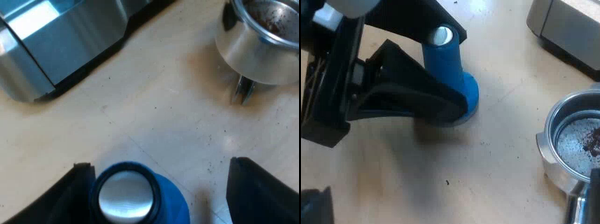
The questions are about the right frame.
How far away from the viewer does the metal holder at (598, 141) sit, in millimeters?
254
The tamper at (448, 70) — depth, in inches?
11.5
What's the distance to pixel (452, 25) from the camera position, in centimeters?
29.2
